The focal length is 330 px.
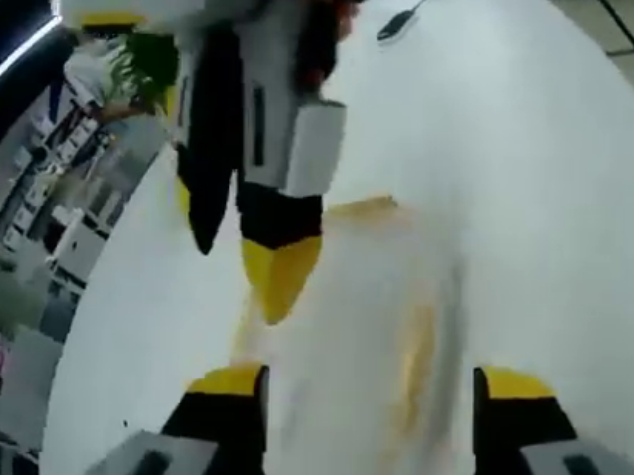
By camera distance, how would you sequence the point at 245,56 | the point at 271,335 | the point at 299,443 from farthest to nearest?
1. the point at 271,335
2. the point at 299,443
3. the point at 245,56

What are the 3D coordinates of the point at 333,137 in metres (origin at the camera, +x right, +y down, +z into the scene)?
(0.005, -0.032, 0.101)

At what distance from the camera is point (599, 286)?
0.14 metres

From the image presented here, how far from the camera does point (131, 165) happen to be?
8.091 feet

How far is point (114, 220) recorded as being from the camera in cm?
244.6

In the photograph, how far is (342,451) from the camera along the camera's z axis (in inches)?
7.24

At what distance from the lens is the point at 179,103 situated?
0.497 feet

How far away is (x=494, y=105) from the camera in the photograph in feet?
0.88

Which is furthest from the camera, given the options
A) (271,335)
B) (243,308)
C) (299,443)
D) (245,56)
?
(243,308)

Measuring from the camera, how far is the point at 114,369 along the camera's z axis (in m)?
0.43

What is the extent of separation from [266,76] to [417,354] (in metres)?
0.18

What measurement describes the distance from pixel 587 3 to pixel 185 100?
9.741 feet

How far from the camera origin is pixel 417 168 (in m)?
0.28

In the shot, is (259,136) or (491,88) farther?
(491,88)

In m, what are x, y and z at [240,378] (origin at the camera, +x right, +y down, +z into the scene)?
(-0.027, 0.047, 0.099)

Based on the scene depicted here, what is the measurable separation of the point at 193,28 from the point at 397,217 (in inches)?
8.36

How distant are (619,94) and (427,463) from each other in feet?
1.14

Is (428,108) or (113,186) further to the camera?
(113,186)

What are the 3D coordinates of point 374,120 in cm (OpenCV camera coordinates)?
(6.7, -14.1, 36.9)

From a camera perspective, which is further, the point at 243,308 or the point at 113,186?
the point at 113,186

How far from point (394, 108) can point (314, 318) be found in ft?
0.85

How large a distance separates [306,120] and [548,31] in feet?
1.39

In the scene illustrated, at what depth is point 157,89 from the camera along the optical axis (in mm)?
468
